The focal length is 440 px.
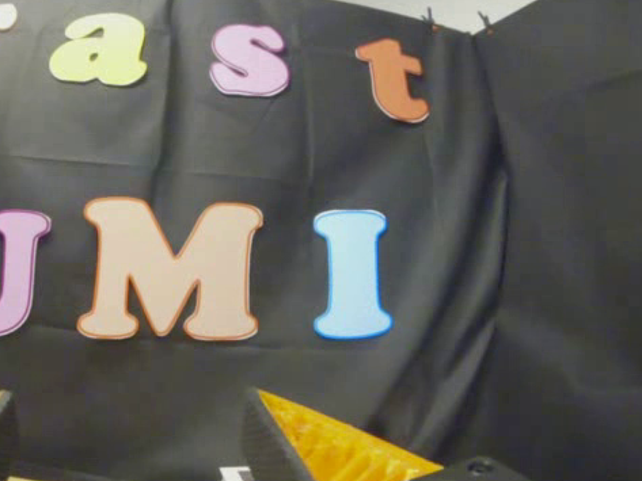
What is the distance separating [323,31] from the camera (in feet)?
3.688

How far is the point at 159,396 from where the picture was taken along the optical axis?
802 millimetres

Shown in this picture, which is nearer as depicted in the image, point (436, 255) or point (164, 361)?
point (164, 361)

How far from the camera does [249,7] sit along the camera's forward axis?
1080mm

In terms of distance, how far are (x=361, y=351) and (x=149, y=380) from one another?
17.51 inches

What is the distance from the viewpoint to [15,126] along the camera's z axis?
81.6cm

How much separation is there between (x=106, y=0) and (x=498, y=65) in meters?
1.168

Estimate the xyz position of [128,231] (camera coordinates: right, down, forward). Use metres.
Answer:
(-0.390, -0.022, 0.845)

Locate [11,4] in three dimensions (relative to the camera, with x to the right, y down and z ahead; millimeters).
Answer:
(-821, -823, 894)

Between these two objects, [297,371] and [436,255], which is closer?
[297,371]

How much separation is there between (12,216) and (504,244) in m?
1.165

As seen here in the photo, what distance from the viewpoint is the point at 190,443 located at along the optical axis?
2.638 ft

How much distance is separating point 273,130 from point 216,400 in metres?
0.686

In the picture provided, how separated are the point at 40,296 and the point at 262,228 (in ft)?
1.626

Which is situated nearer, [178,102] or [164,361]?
[164,361]

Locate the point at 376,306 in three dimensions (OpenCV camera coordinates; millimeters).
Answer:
(129, 162, 970)

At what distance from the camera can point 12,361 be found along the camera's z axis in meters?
0.707

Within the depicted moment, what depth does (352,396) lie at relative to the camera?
903 millimetres

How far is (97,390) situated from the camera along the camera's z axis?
29.95 inches

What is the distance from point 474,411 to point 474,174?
25.42 inches

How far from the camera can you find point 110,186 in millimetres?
857
